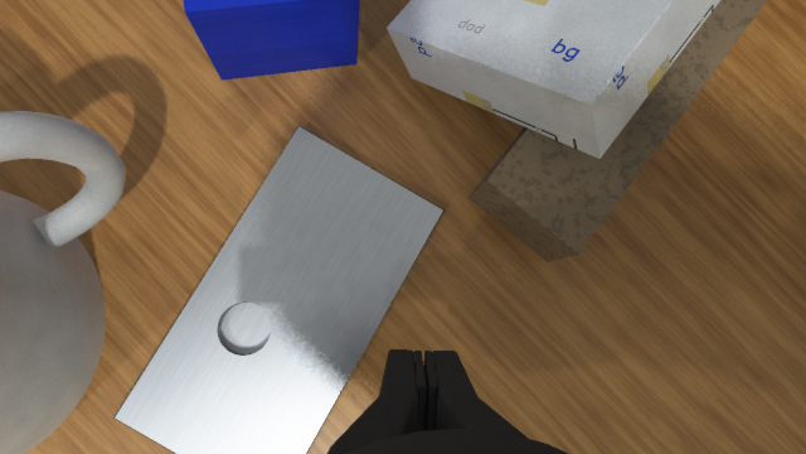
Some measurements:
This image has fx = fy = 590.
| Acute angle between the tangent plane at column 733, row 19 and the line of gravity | 90° |
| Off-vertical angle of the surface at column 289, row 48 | 0° |
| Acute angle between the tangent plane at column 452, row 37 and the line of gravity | 56° |
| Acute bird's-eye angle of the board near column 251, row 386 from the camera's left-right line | 60° |
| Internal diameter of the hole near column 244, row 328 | 1.7cm |
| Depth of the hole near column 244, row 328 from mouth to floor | 0.6cm |
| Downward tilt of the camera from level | 80° |
